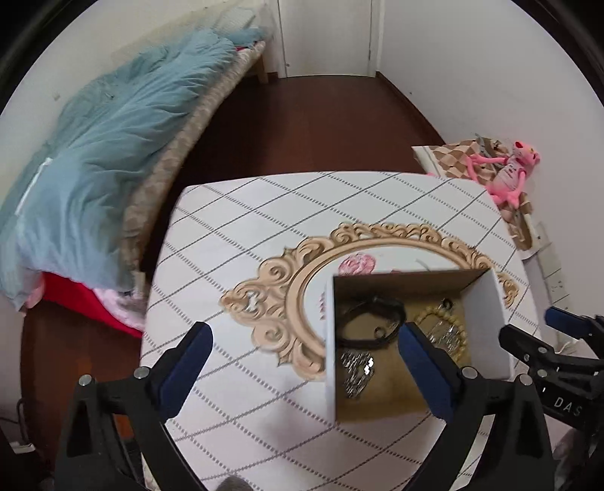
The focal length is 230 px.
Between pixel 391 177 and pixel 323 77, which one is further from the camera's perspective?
pixel 323 77

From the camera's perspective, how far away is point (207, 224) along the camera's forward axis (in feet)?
1.037

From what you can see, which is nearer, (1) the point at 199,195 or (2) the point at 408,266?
(2) the point at 408,266

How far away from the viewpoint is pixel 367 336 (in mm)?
229

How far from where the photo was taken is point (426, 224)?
29.7cm

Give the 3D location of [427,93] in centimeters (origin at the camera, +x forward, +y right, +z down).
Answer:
(101.1, 76.2, -100.3)

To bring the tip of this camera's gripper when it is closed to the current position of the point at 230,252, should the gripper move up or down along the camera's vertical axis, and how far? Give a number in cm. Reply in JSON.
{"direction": "up", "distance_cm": 4.1}

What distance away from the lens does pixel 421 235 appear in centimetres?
28.9

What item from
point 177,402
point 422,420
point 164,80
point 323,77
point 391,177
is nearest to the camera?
point 177,402

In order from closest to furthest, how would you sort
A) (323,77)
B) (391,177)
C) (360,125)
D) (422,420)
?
1. (422,420)
2. (391,177)
3. (360,125)
4. (323,77)

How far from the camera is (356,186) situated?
33.5 cm

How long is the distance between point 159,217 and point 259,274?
46.5cm

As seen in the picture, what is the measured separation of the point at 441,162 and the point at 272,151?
807 millimetres

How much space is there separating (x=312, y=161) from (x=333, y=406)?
1.070 m

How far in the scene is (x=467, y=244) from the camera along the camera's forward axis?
27.7cm

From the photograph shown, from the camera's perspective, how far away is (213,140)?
3.960ft

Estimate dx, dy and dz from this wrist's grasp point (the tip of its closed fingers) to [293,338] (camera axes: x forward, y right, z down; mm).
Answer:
(105, -11, 52)

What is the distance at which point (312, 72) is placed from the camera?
169.6 cm

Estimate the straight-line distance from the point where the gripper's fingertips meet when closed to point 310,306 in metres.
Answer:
0.123

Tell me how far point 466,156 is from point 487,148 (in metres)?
0.124

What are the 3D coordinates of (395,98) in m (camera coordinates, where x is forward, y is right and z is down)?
(1.446, 0.737, -1.275)

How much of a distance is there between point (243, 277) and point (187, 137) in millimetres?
483

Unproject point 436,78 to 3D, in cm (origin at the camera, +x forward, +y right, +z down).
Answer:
(84.9, 74.9, -100.6)

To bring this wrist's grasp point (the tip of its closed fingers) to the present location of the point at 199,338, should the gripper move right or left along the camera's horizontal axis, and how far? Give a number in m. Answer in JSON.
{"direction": "left", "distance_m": 0.048}

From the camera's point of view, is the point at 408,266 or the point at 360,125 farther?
the point at 360,125

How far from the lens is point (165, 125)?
1.319ft

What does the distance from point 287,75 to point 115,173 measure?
7.071 ft
